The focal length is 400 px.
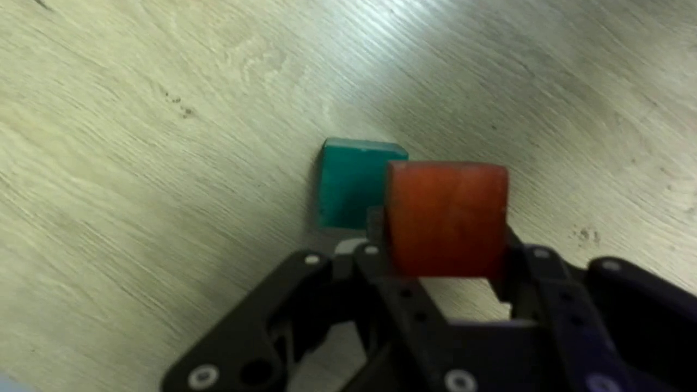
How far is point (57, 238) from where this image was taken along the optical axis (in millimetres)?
292

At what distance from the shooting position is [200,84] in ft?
0.890

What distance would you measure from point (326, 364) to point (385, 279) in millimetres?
239

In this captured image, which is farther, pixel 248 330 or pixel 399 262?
pixel 399 262

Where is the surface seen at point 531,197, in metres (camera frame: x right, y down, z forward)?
(0.132, 0.000, 0.293)

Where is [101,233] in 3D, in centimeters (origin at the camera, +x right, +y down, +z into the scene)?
(-18.1, 2.6, 29.0)

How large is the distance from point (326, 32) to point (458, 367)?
24.3cm

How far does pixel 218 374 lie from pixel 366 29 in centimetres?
24.2

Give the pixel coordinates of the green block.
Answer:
(350, 183)

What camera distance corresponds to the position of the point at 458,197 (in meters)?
0.135

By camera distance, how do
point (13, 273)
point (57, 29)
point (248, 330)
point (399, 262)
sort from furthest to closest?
point (13, 273)
point (57, 29)
point (399, 262)
point (248, 330)

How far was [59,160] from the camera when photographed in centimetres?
28.0

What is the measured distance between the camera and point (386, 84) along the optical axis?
0.274m

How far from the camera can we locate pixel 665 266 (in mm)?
307

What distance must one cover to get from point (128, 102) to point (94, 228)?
95 millimetres

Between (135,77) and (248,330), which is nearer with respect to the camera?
(248,330)

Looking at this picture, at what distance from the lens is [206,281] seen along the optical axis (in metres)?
0.298

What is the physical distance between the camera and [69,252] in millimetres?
293
